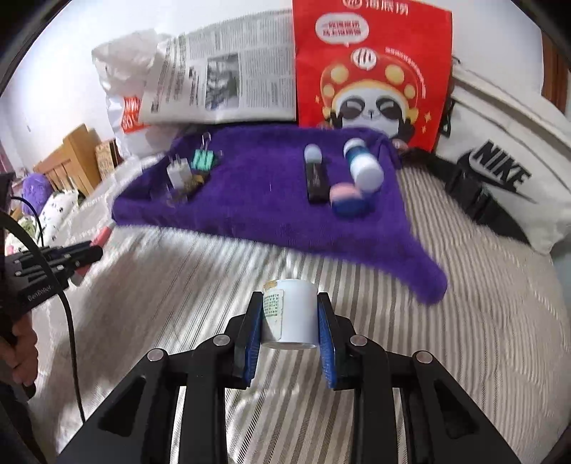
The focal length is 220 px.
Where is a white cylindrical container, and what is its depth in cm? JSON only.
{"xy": [290, 323], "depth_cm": 9.4}
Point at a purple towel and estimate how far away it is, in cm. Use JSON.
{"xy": [254, 197], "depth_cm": 24.4}
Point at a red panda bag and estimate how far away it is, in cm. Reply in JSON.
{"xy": [373, 63], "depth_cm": 21.1}
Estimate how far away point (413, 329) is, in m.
0.14
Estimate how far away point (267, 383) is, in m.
0.12
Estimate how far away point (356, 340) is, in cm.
7.8
